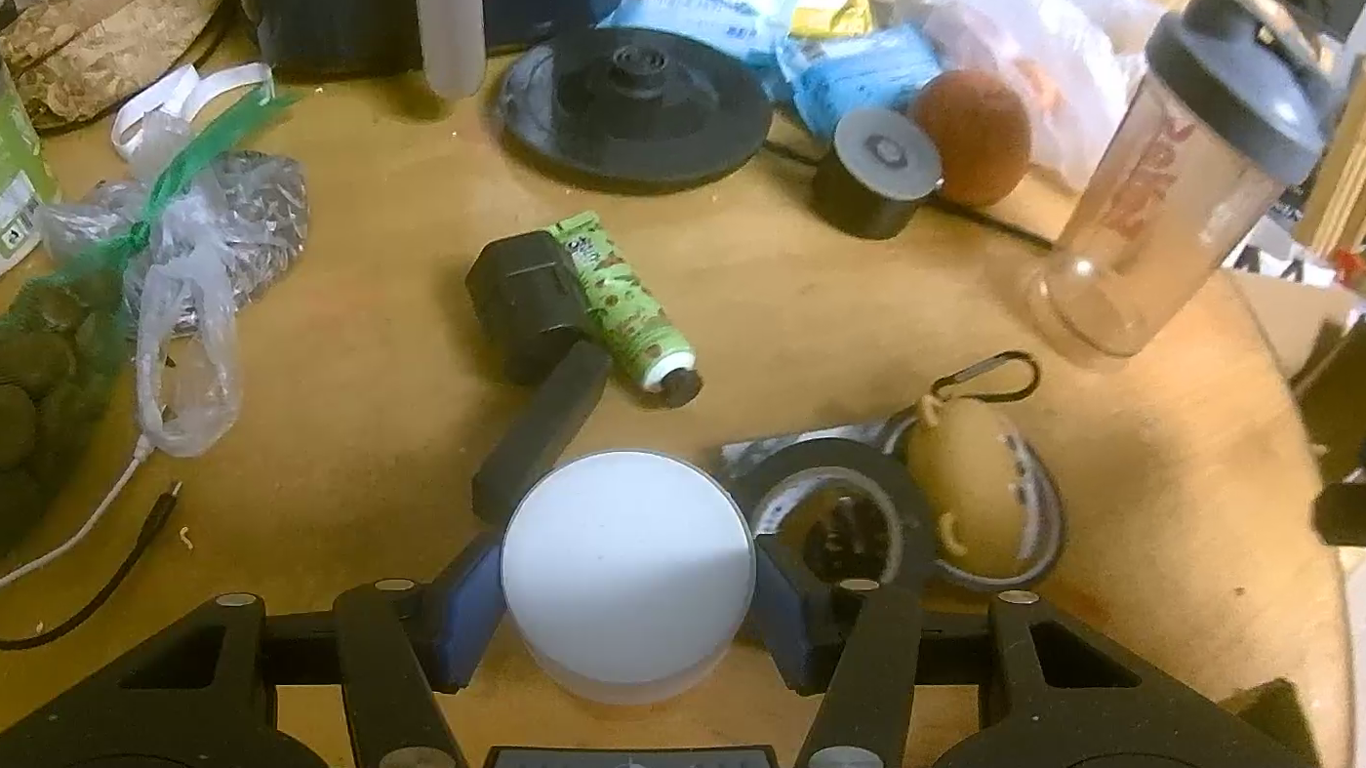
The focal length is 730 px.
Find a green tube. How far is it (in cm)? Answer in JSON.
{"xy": [624, 300], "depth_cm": 26.5}
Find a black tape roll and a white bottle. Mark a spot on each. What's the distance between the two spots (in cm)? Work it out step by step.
Black tape roll: at (830, 514), depth ≈ 22.5 cm
White bottle: at (624, 564), depth ≈ 12.3 cm
Gap across the image ≈ 6.5 cm
Depth gap = 22.5 - 12.3 = 10.2 cm
Total distance = √(gap across the image² + depth gap²) = √(6.5² + 10.2²) = 12.1 cm
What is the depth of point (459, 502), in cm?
23.4
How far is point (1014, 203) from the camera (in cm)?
35.2
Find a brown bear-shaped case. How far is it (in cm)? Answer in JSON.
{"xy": [968, 496], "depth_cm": 20.8}
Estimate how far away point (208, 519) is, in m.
0.219
